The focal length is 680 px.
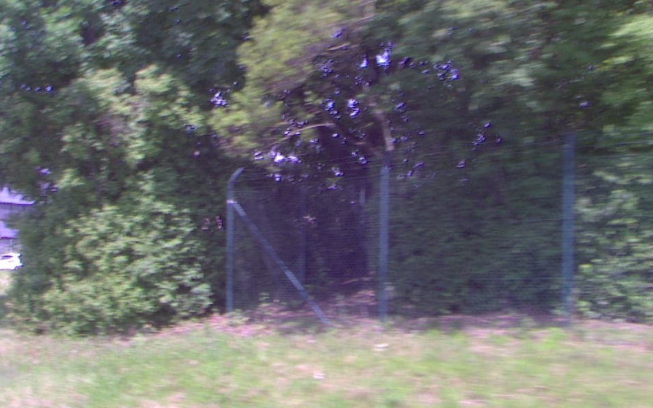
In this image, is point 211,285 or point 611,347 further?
point 211,285

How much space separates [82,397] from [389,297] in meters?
4.48

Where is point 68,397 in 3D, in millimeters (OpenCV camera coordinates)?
(-2607, 1878, 6751)

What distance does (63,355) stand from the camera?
922cm

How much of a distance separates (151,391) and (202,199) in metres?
5.26

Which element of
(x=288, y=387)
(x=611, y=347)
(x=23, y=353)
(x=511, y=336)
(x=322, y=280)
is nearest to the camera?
(x=288, y=387)

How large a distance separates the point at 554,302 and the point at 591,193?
1.63 m

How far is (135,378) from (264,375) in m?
1.47

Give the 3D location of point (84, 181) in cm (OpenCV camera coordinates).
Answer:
(-379, -32, 1078)

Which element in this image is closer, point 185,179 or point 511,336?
point 511,336

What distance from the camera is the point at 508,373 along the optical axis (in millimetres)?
7051

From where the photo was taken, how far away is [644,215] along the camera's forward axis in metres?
9.20

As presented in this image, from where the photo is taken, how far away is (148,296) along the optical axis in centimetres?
1090

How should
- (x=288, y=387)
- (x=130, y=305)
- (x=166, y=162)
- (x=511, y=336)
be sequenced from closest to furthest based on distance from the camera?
1. (x=288, y=387)
2. (x=511, y=336)
3. (x=130, y=305)
4. (x=166, y=162)

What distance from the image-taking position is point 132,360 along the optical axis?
8.64 metres

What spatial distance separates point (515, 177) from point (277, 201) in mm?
6435

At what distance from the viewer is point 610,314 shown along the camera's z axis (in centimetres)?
948

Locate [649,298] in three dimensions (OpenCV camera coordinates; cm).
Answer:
(452, 127, 923)

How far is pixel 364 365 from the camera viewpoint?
744cm

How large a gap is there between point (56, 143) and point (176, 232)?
7.73 ft

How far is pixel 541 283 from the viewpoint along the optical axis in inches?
426

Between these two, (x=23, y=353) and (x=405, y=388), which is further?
(x=23, y=353)

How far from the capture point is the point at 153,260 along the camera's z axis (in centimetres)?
1095
